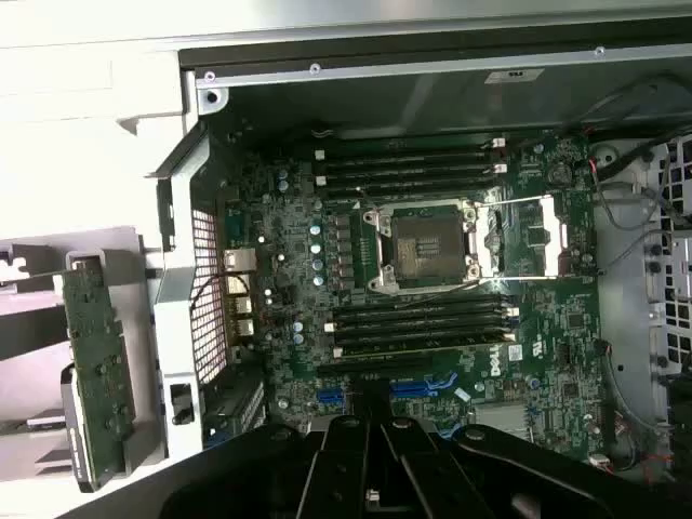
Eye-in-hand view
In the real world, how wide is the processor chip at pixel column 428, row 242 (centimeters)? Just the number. 5.8
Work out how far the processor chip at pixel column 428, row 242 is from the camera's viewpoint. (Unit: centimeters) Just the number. 35.3
